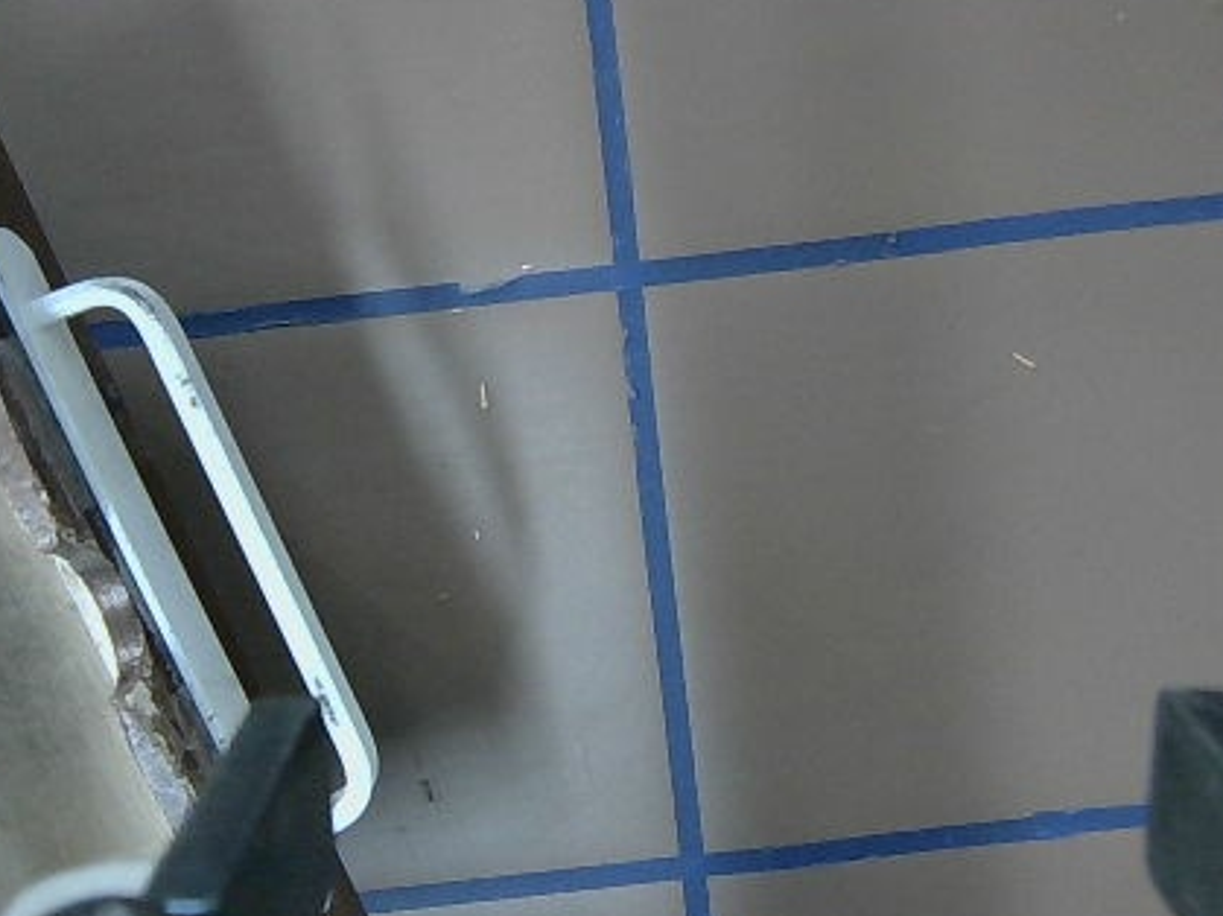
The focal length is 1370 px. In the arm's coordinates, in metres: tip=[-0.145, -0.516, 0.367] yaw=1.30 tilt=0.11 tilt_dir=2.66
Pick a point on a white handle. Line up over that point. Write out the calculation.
White handle: pixel (36, 310)
Going straight down, the gripper lands at: (672, 402)
Offset right in the image: about -0.168 m
Offset up in the image: about 0.043 m
Image right, in the arm's axes = (cos(yaw), sin(yaw)) = (cos(1.30), sin(1.30)) = (0.267, 0.964)
Image up, in the arm's axes = (-sin(yaw), cos(yaw)) = (-0.964, 0.267)
Move = offset right * image right + offset up * image up = -0.168 * (0.267, 0.964) + 0.043 * (-0.964, 0.267) = (-0.086, -0.150) m
New position = tip + move = (-0.145, -0.516) + (-0.086, -0.150) = (-0.231, -0.666) m
Length of the move = sqrt((-0.086)^2 + (-0.150)^2) = 0.173 m
Lined up already (within 0.02 m)? 0.173 >= 0.02, so no
